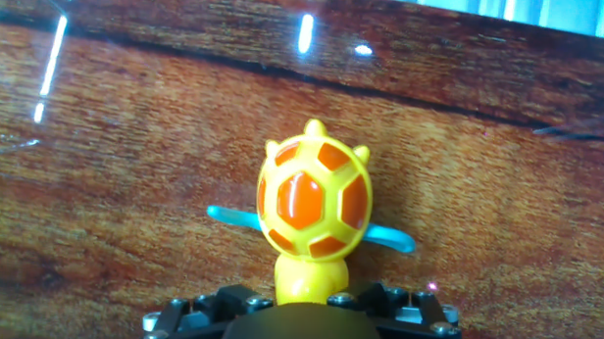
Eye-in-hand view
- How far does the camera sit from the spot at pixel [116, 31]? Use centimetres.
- 29.2 centimetres
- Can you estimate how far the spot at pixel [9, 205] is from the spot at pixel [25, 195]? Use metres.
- 0.012 metres
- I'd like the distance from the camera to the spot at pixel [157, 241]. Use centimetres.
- 28.3 centimetres
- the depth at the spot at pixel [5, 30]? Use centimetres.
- 29.5 centimetres
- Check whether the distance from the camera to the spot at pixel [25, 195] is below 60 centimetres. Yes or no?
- Yes
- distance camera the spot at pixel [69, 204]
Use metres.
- 0.287 metres
